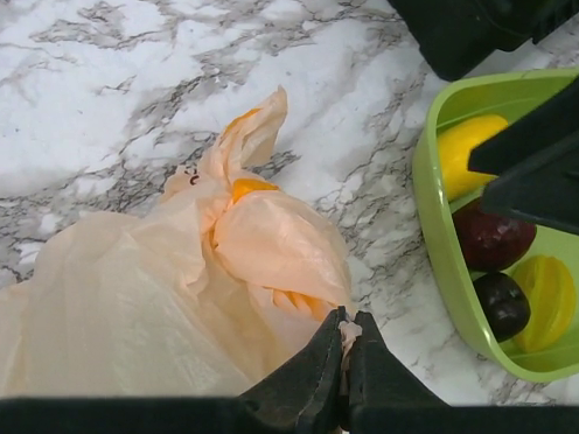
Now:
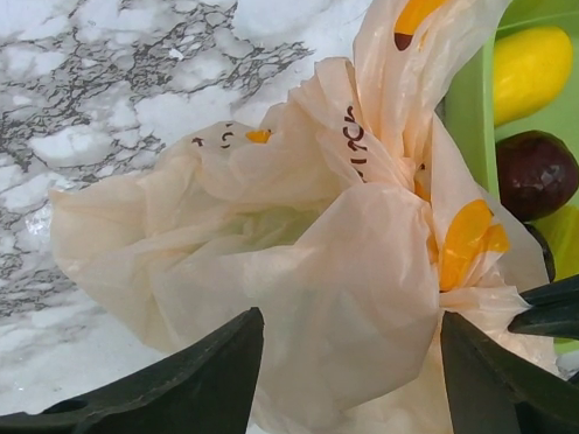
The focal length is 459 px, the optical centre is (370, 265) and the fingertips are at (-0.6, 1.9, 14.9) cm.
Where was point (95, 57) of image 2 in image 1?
[136, 178]
